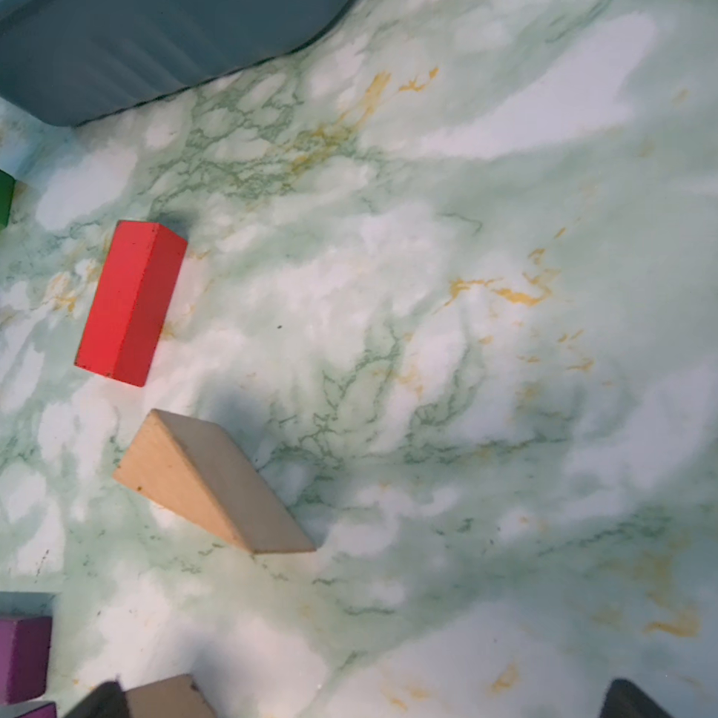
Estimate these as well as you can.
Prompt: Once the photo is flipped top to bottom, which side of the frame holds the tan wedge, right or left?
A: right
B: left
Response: B

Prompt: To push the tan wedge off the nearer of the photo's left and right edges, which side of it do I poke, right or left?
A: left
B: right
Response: B

